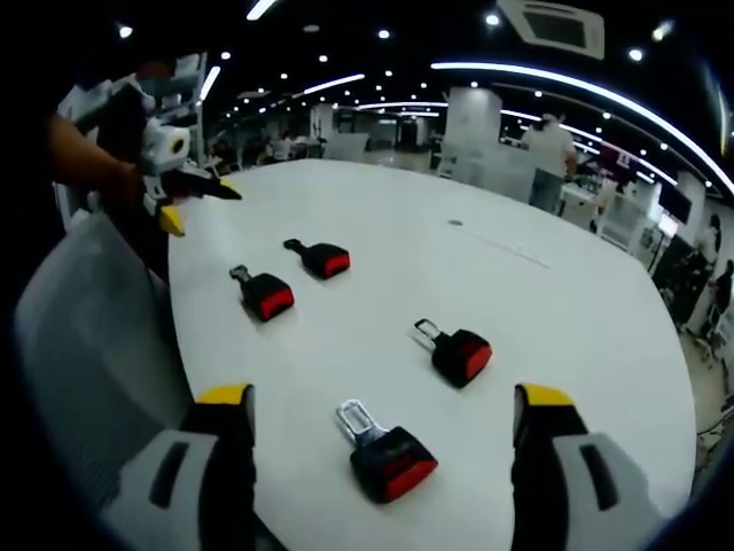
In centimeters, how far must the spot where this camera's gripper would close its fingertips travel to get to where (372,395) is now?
8.1

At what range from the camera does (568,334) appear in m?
0.255

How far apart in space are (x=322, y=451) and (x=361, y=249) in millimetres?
329

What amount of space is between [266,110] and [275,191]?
226.92 inches

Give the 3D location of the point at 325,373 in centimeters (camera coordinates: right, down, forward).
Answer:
(-4.8, 8.6, 21.4)

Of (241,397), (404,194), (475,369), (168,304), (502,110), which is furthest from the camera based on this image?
(502,110)

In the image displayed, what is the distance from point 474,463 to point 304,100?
6718 millimetres

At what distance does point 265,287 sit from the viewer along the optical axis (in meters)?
0.269

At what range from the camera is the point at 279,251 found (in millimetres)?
408

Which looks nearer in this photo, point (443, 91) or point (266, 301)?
point (266, 301)

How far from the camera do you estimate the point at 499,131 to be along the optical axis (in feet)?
12.902

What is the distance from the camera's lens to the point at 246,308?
28.2cm

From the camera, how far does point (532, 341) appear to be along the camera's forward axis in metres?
0.250

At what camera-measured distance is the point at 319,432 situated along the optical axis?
164 millimetres

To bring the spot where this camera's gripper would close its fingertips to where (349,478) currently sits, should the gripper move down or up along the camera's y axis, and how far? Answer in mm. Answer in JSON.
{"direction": "down", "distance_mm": 81}

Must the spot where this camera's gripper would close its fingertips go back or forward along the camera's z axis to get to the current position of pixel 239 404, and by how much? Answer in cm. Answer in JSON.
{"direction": "back", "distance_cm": 5.8}

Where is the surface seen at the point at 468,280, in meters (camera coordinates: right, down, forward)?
(0.142, -0.003, 0.355)

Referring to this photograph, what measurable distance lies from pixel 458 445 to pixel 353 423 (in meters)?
0.088

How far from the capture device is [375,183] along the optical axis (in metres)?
0.909

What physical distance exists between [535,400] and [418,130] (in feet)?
19.839

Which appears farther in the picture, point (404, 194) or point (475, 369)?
point (404, 194)

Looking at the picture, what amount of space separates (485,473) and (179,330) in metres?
0.367

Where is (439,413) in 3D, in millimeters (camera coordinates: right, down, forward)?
(55, 113, 182)

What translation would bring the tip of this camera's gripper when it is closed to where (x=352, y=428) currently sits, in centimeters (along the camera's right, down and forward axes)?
(-2.2, 5.4, 4.2)

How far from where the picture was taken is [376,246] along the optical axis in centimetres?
43.7

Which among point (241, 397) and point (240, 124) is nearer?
point (241, 397)

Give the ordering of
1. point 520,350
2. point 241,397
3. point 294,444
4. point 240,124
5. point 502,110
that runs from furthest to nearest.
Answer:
point 240,124 → point 502,110 → point 520,350 → point 294,444 → point 241,397
